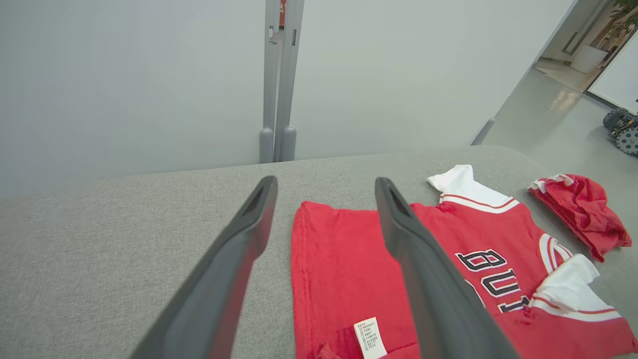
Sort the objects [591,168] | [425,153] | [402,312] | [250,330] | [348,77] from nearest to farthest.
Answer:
[250,330], [402,312], [425,153], [348,77], [591,168]

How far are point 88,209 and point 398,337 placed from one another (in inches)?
15.25

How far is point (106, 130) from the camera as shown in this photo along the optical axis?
0.544 m

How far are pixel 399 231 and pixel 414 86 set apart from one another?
0.819 meters

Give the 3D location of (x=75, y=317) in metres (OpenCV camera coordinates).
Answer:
(-0.222, 0.133, 0.207)

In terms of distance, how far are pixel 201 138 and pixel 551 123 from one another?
9.079 feet

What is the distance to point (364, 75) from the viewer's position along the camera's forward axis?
2.273ft

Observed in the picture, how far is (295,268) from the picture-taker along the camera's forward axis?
26.9 cm

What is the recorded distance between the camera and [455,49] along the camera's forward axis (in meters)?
0.742

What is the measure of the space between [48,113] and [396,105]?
2.943ft

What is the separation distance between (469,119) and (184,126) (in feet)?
3.490

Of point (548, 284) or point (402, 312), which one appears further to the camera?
point (548, 284)

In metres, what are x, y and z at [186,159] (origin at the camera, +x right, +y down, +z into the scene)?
(-0.365, -0.034, 0.669)

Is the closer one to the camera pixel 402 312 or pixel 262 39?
pixel 402 312

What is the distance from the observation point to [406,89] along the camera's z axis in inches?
30.95

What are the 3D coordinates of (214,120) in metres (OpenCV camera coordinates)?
(-0.268, -0.133, 0.626)

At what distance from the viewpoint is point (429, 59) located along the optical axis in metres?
0.735

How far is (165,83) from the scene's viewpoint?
526 mm

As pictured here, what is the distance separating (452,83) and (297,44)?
582 millimetres

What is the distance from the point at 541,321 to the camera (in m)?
0.262

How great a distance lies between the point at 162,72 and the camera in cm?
50.8

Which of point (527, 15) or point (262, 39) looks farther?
point (527, 15)

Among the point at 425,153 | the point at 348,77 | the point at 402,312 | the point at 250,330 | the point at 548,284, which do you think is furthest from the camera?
the point at 348,77
